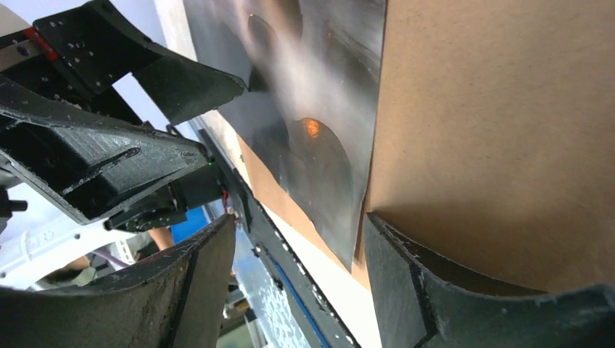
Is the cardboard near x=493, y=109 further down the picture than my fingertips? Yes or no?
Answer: No
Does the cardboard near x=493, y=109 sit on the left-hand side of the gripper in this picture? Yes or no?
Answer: No
